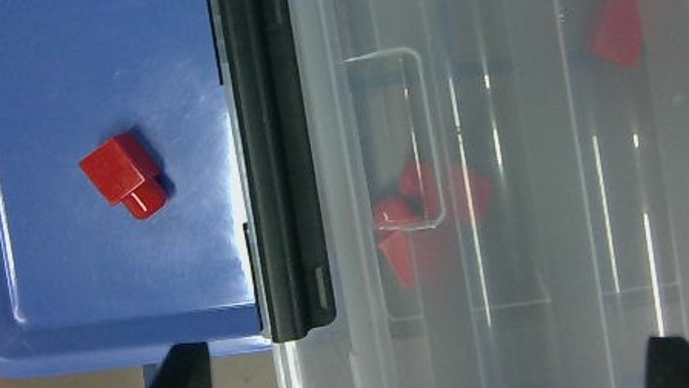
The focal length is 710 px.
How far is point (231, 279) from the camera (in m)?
0.51
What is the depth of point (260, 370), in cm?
51.6
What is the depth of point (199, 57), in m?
0.50
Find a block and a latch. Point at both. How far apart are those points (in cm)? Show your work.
Block: pixel (122, 173), depth ≈ 47.7 cm
Latch: pixel (269, 159), depth ≈ 32.5 cm
Difference across the image ≈ 12.2 cm
Depth difference = 47.7 − 32.5 = 15.2 cm
Total distance = √(difference across the image² + depth difference²) = √(12.2² + 15.2²) = 19.5 cm
